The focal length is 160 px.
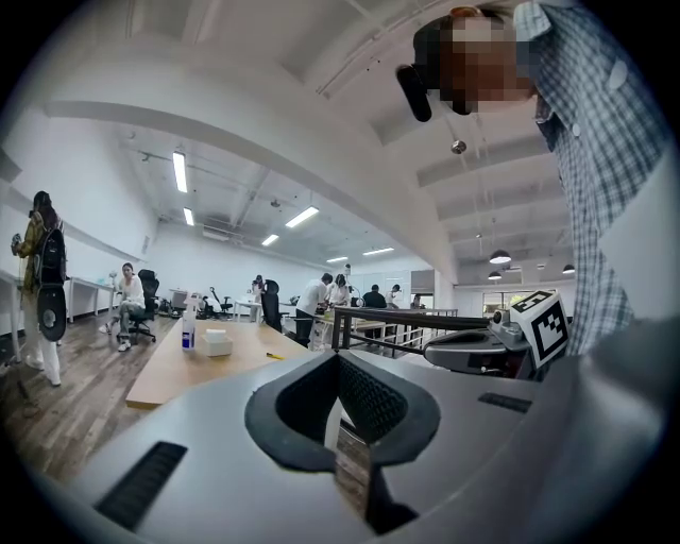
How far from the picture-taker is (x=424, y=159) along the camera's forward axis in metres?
2.493

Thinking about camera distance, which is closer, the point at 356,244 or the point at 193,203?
the point at 193,203

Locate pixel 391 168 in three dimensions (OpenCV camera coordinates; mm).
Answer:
(899, -1731, 2308)

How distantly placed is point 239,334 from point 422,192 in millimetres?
4157

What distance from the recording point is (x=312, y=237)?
6.376m

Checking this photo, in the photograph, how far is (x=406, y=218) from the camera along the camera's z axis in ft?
8.335

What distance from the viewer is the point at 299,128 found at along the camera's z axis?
1194mm

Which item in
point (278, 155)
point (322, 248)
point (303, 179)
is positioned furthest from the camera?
point (322, 248)

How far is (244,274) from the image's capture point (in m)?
5.599

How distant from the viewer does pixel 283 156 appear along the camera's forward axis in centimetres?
110.8

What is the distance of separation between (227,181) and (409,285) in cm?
606.9

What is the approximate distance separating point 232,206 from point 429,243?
538.8 centimetres

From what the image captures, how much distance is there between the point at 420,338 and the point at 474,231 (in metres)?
4.227

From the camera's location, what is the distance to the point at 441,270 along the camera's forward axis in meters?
4.298

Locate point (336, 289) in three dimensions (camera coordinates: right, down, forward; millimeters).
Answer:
(-23, 375, 3503)

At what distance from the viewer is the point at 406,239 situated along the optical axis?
2.568 m

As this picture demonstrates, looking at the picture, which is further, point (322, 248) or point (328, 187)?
point (322, 248)

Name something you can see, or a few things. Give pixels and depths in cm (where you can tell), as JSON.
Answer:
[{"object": "spray bottle", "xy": [187, 329]}, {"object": "white tissue holder", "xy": [218, 343], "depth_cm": 59.5}]
